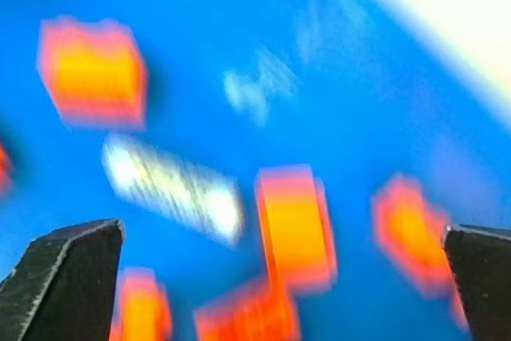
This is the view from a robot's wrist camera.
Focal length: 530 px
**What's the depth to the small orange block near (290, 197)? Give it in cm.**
18.9 cm

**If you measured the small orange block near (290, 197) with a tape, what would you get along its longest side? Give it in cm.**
4.7 cm

